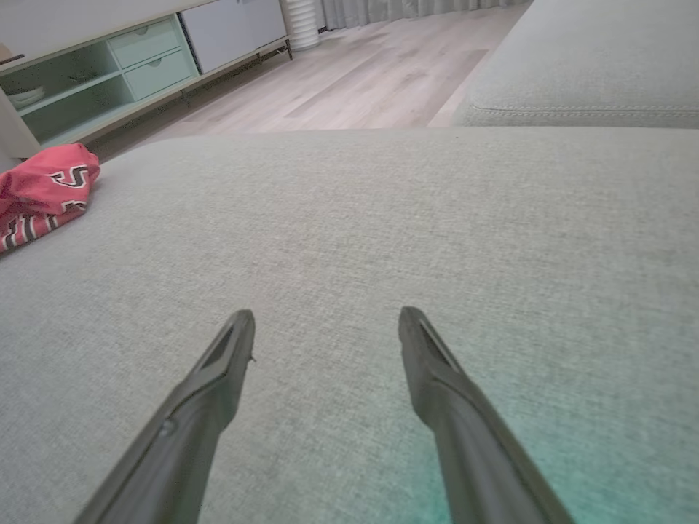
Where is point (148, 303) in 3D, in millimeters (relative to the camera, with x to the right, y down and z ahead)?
(-110, 23, 187)

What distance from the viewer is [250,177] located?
0.952 feet

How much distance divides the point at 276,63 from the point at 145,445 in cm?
316.8

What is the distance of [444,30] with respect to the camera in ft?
8.391

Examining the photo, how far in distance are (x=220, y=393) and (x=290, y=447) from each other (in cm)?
5.2

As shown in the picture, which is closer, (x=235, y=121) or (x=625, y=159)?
(x=625, y=159)

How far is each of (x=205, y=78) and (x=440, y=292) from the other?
2452 mm

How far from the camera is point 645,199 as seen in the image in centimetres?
18.0

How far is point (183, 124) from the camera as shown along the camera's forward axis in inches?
77.79

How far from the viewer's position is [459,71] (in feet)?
5.765

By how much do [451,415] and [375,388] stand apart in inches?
2.21

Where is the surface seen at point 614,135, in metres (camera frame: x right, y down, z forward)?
(0.173, -0.083, 0.251)

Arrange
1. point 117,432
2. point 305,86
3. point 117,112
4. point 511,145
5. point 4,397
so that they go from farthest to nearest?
point 305,86 > point 117,112 > point 511,145 > point 4,397 > point 117,432

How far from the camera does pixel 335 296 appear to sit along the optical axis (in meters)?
0.162

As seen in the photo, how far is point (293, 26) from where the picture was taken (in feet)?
9.351

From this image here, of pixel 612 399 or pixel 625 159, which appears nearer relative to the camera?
pixel 612 399

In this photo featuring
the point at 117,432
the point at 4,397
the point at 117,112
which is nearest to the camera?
the point at 117,432

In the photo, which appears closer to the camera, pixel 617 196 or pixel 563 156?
pixel 617 196

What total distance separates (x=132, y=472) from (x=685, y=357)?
0.154 m

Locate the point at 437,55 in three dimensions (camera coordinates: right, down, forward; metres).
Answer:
(0.467, -1.108, 2.052)

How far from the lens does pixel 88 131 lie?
1.643 m

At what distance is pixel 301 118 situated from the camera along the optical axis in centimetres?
166.2

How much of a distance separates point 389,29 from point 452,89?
1.797 metres
